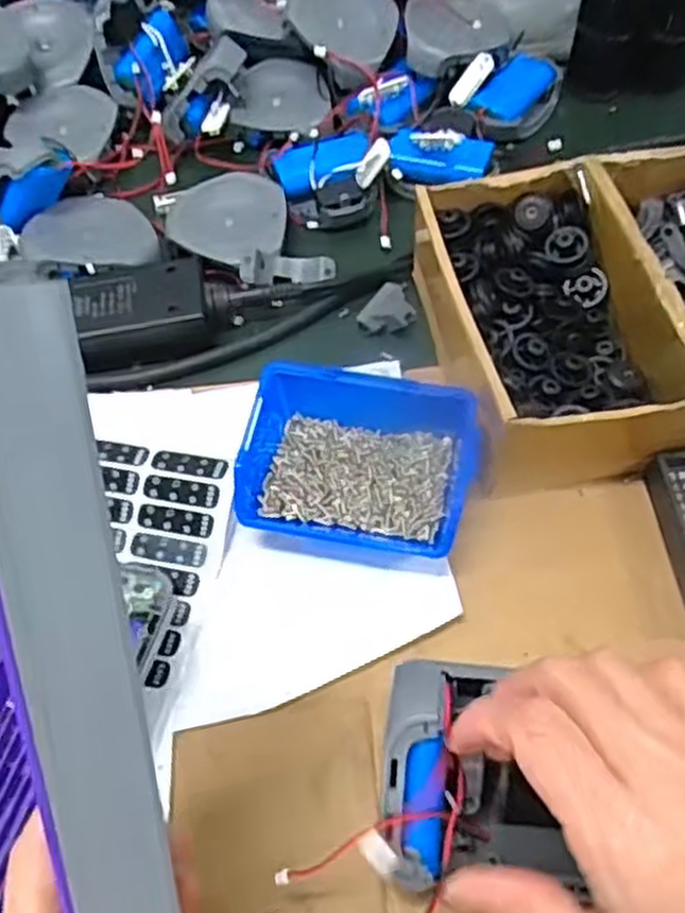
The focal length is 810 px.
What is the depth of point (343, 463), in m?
0.39
